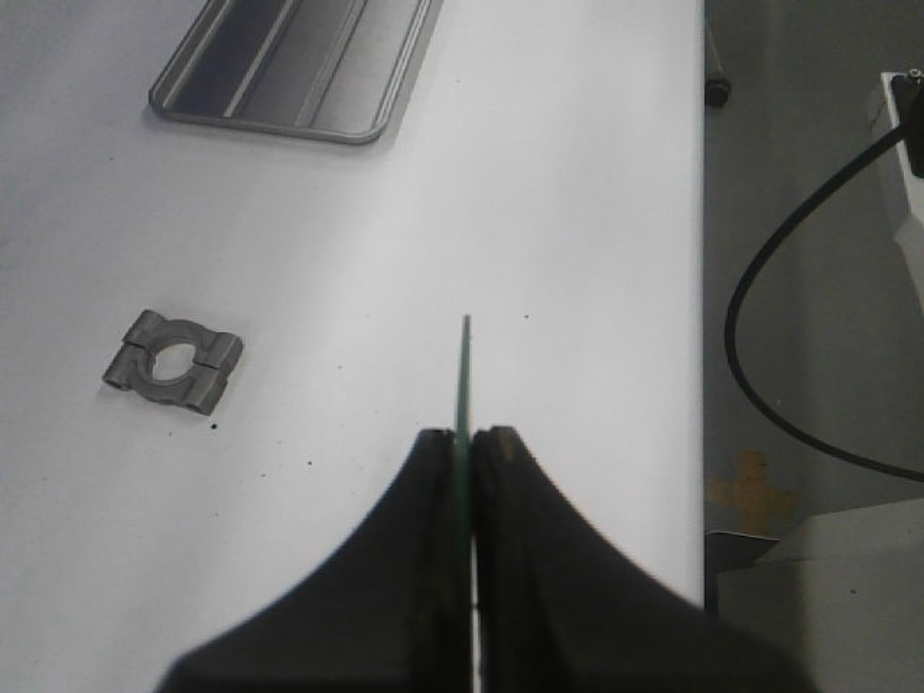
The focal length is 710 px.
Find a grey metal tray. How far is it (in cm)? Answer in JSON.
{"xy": [299, 68], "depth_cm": 44.9}
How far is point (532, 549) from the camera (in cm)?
8.1
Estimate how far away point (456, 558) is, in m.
0.097
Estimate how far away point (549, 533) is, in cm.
8.5
